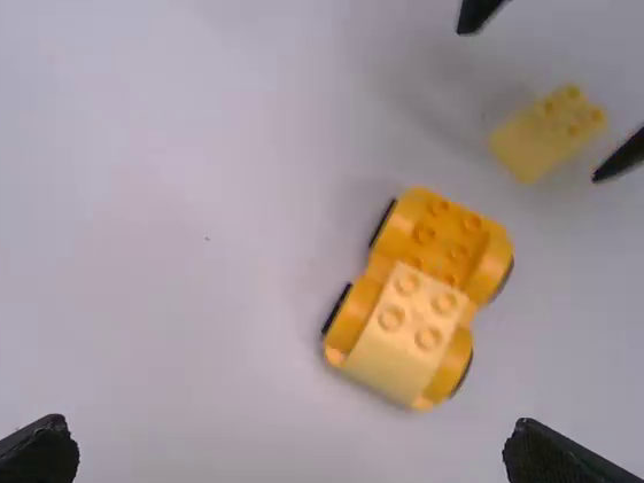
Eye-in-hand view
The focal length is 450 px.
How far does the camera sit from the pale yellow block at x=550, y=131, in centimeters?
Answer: Its depth is about 21.7 centimeters.
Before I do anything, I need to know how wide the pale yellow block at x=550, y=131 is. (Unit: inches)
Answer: Maybe 1.3 inches.
